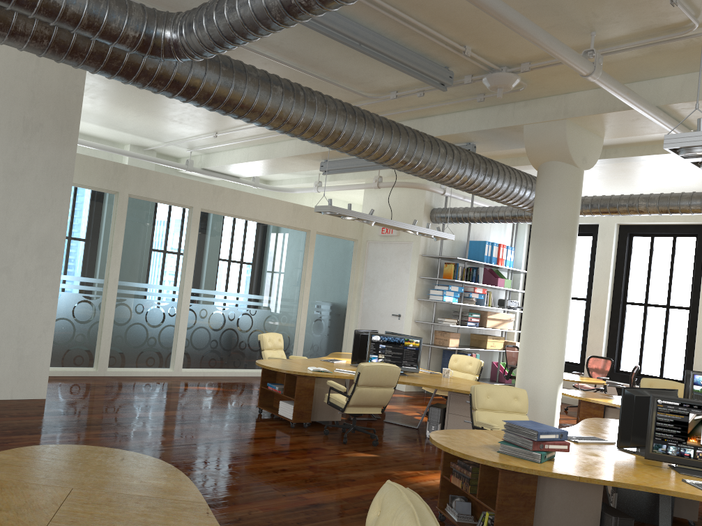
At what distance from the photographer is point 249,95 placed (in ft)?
18.2

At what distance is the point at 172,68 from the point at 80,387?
5.40m

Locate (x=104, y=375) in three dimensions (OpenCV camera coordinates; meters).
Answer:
(-3.98, 1.84, 9.55)

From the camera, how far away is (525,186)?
9201 mm

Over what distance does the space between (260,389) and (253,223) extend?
4.17 meters

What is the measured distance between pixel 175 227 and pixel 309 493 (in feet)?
20.6

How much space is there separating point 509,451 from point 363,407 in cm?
305

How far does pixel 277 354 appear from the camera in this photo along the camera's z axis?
1012 centimetres

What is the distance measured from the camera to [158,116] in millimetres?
10118

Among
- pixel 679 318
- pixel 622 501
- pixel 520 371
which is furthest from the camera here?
pixel 679 318

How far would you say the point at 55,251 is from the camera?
7.37 meters

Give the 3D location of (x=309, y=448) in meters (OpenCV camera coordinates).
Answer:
(-0.47, 2.11, 7.08)

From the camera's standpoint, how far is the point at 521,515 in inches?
185

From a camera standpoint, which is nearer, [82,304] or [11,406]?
[11,406]

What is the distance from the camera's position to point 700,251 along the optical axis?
1355cm

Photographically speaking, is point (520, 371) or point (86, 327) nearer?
point (520, 371)

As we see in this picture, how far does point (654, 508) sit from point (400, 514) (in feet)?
16.1

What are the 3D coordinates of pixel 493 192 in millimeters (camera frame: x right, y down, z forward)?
(1852, -942, 8821)

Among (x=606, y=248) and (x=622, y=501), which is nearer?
(x=622, y=501)

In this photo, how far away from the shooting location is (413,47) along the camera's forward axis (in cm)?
674

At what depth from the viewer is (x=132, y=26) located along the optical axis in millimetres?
4143

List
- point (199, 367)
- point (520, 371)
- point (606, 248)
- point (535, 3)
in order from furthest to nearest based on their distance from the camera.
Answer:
1. point (606, 248)
2. point (199, 367)
3. point (520, 371)
4. point (535, 3)

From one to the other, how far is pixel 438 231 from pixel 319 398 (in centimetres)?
354
